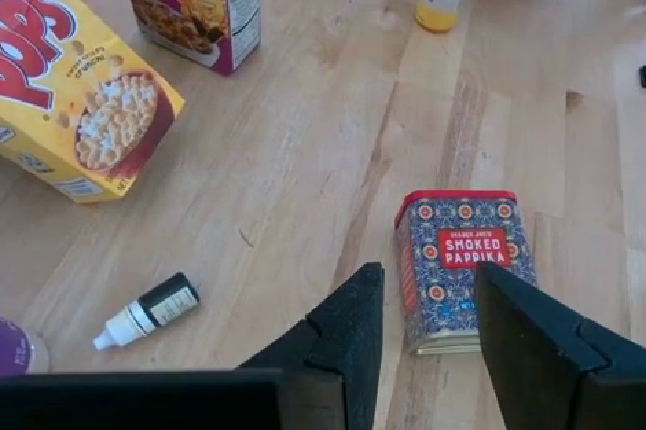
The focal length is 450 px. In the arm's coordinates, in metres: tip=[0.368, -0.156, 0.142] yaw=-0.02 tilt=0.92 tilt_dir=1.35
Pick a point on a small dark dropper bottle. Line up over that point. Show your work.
Small dark dropper bottle: pixel (145, 311)
Going straight down, the gripper lands at: (334, 379)
Gap right in the image ≈ -0.096 m
Gap up in the image ≈ 0.024 m
Image right, in the arm's axes = (cos(yaw), sin(yaw)) = (cos(-0.02), sin(-0.02)) = (1.000, -0.020)
Image up, in the arm's axes = (-sin(yaw), cos(yaw)) = (0.020, 1.000)
Move = gap right × image right + gap up × image up = -0.096 × (1.000, -0.020) + 0.024 × (0.020, 1.000) = (-0.096, 0.026) m
Goal = tip + move = (0.368, -0.156) + (-0.096, 0.026) = (0.272, -0.130) m
Distance to move = √((-0.096)² + 0.026²) = 0.099 m
Lined up already (within 0.02 m)? 0.099 ≥ 0.02, so no
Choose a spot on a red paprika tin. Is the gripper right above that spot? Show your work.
Red paprika tin: pixel (463, 267)
Going straight down, the gripper lands at: (334, 379)
Gap right in the image ≈ 0.056 m
Gap up in the image ≈ 0.048 m
Image right, in the arm's axes = (cos(yaw), sin(yaw)) = (cos(-0.02), sin(-0.02)) = (1.000, -0.020)
Image up, in the arm's axes = (-sin(yaw), cos(yaw)) = (0.020, 1.000)
Move = gap right × image right + gap up × image up = 0.056 × (1.000, -0.020) + 0.048 × (0.020, 1.000) = (0.057, 0.047) m
Goal = tip + move = (0.368, -0.156) + (0.057, 0.047) = (0.425, -0.109) m
Distance to move = √(0.057² + 0.047²) = 0.074 m
Lined up (within 0.02 m)? 0.074 ≥ 0.02, so no
